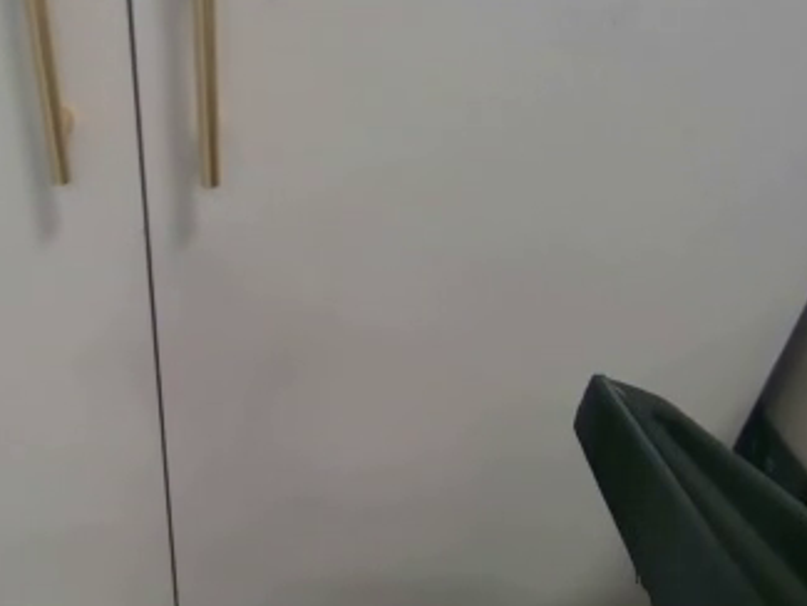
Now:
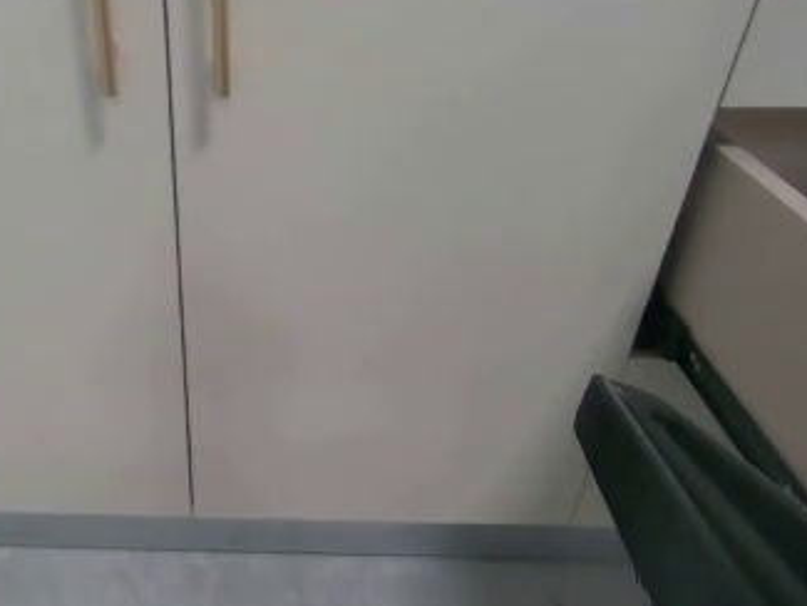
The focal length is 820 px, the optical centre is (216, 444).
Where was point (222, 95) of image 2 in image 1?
[209, 184]
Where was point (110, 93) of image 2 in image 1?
[64, 180]
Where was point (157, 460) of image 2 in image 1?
[138, 587]
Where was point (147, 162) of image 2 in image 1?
[117, 258]
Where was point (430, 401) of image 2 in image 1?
[468, 528]
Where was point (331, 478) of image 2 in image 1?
out of view
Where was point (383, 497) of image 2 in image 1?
out of view
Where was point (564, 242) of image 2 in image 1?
[647, 354]
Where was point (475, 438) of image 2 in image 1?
[521, 568]
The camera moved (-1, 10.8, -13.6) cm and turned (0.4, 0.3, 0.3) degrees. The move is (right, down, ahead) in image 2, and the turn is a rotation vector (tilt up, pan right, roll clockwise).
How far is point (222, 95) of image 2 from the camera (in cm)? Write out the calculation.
In image 1: (209, 184)
Lens distortion: small
With the camera's turn undone = (209, 184) rotated by (-0.4, -0.3, -0.3) degrees = (203, 190)
Disparity in y = 190 - 95 = 95 px
Pixels from centre = 190 - 444 = -254 px
Depth = (focal length * move down - pixels from centre * move ahead) / disparity = (820 * 10.8 - (-254) * (-13.6)) / 95 = (8856 - 3454.4) / 95 = 5401.6 / 95 = 56.9 cm
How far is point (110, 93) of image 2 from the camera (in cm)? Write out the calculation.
In image 1: (64, 180)
Lens distortion: small
With the camera's turn undone = (64, 180) rotated by (-0.4, -0.3, -0.3) degrees = (59, 187)
Disparity in y = 187 - 93 = 94 px
Pixels from centre = 187 - 444 = -257 px
Depth = (focal length * move down - pixels from centre * move ahead) / disparity = (820 * 10.8 - (-257) * (-13.6)) / 94 = (8856 - 3495.2) / 94 = 5360.8 / 94 = 57.0 cm
